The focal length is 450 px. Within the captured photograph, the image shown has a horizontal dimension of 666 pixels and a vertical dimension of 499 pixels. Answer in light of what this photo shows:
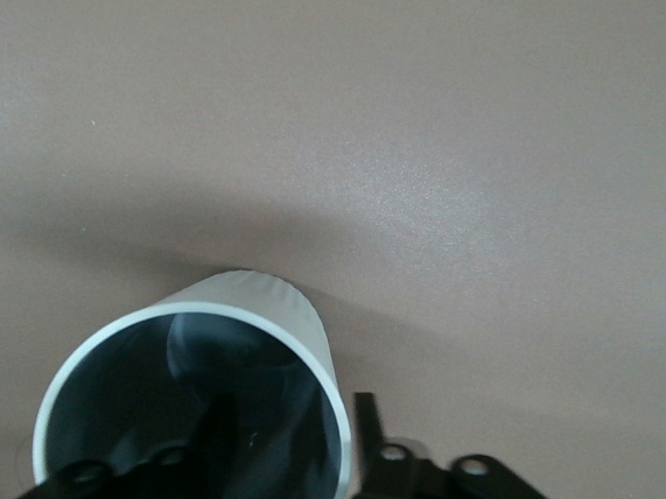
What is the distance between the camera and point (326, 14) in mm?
197

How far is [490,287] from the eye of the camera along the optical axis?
20.9 cm

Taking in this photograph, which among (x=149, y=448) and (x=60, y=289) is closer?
(x=149, y=448)

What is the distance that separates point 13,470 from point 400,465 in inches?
7.80

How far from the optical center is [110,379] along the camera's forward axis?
15.1cm

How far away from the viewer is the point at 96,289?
201mm

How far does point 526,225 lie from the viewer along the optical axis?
20.8 centimetres

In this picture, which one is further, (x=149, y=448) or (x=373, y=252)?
(x=373, y=252)

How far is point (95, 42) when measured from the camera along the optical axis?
19.4 cm

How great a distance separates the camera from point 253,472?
159 mm

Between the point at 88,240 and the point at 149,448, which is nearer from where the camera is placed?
the point at 149,448

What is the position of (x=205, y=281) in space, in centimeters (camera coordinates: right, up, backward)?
(-4.9, -1.2, -17.2)

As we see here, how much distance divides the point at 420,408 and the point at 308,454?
73 mm

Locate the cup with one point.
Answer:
(198,408)

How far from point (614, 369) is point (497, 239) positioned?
0.085 m

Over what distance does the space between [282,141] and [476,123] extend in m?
0.087

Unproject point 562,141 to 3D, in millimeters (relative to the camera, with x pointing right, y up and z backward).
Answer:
(104, 49, -206)

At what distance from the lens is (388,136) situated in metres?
0.202
